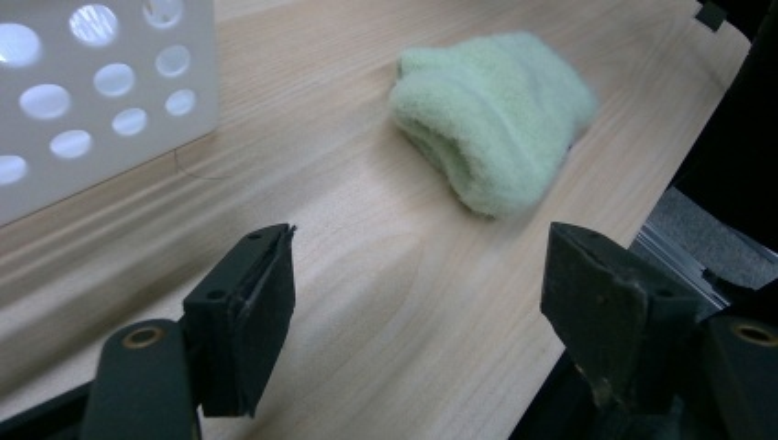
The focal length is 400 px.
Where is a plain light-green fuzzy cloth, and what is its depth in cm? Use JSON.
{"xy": [492, 103], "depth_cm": 15.7}
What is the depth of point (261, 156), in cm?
14.2
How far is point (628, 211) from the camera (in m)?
0.18
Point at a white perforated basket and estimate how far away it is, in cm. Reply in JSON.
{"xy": [109, 83], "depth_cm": 9.5}
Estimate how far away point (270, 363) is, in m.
0.08
